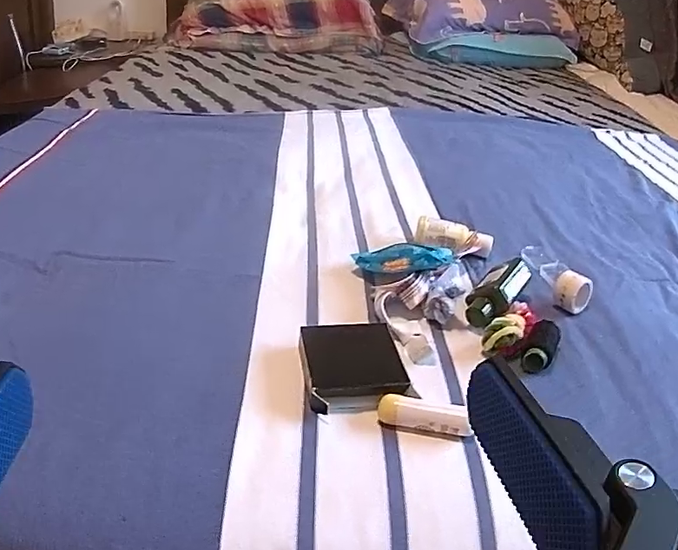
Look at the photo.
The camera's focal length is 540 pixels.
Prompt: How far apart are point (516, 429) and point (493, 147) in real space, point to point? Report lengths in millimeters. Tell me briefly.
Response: approx 834 mm

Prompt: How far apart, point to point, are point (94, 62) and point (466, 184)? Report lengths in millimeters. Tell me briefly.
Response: approx 1436 mm

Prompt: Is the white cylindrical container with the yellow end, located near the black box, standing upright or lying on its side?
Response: Lying on its side

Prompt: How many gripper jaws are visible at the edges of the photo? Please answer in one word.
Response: Two

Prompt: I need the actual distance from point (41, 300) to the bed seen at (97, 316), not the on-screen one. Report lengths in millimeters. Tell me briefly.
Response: ~65 mm

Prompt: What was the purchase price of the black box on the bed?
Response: The price of the black box cannot be determined from the photo.

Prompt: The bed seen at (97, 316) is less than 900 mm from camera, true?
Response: Yes.

